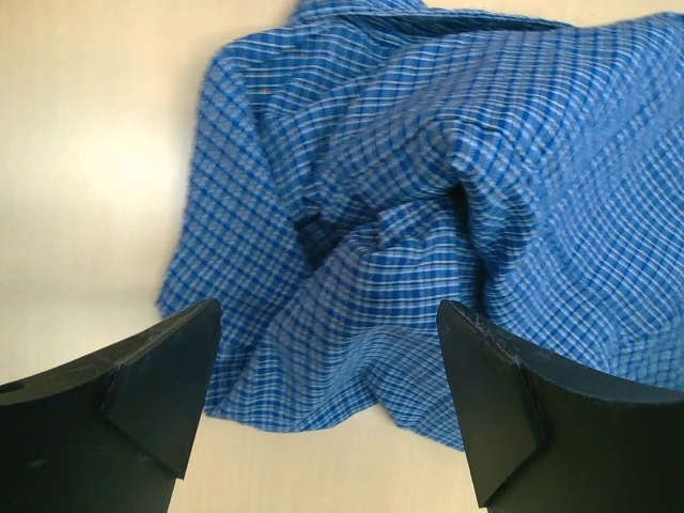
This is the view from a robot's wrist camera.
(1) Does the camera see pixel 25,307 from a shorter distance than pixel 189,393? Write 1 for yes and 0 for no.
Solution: 0
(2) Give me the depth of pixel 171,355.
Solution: From the viewpoint of this photo, pixel 171,355 is 11cm away.
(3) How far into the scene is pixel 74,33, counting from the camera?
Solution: The image puts pixel 74,33 at a depth of 21cm.
